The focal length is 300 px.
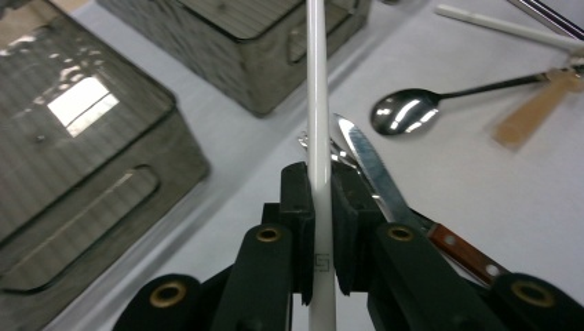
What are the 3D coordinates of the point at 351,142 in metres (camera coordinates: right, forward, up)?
(0.043, 0.215, 0.017)

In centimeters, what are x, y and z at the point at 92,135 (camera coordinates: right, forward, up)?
(-15.9, 23.8, 2.4)

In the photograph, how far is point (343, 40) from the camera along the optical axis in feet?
0.861

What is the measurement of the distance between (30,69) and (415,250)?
359 millimetres

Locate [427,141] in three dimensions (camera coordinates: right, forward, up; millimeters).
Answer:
(101, 223, 18)

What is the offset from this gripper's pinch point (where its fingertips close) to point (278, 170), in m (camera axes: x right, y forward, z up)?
(-0.019, 0.105, 0.004)

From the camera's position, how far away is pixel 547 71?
0.232 metres

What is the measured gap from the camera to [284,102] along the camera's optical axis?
9.69 inches

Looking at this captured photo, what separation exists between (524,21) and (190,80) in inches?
12.22

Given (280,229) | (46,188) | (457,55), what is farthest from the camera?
(457,55)

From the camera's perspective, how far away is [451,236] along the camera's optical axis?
181 mm

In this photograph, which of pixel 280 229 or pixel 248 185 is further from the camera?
pixel 248 185

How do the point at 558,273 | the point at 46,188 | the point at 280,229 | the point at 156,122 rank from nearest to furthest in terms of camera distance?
the point at 280,229 → the point at 156,122 → the point at 558,273 → the point at 46,188

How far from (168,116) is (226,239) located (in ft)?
0.290

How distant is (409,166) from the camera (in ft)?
0.703

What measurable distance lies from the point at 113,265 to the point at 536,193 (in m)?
0.284

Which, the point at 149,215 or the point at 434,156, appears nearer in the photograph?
the point at 149,215

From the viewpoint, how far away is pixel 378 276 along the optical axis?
7.0 centimetres

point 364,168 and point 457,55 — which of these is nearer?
point 364,168

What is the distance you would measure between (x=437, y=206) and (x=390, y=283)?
160mm

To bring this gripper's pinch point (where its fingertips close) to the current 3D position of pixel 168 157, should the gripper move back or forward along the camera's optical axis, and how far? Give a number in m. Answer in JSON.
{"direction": "forward", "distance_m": 0.058}

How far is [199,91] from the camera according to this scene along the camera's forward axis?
25.6 centimetres

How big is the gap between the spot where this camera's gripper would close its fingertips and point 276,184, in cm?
10.3

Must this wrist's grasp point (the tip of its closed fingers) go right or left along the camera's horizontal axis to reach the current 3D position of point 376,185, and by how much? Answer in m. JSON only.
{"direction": "right", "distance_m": 0.047}

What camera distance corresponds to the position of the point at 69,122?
0.805ft

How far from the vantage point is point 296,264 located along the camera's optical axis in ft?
0.249

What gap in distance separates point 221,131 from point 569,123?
265 mm
